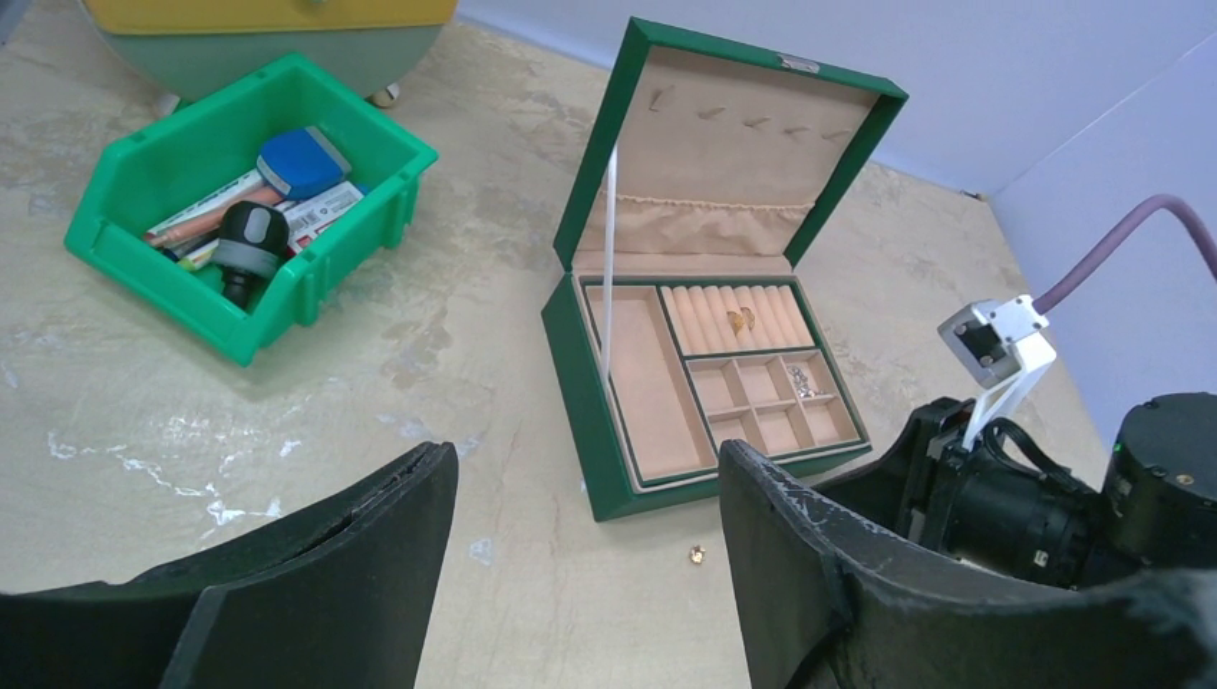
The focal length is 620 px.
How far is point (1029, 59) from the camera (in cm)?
75.9
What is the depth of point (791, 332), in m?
0.526
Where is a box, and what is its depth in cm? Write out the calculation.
Pixel: (191, 151)
Endpoints: (168, 315), (334, 80)
Size in pixels = √((334 − 168)² + (315 − 80)²) = 288 px
Physical size ≈ 18.6 cm
Distance = focal length × physical size / size in pixels = 620 × 18.6 / 288 = 40.0 cm
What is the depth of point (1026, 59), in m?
0.759
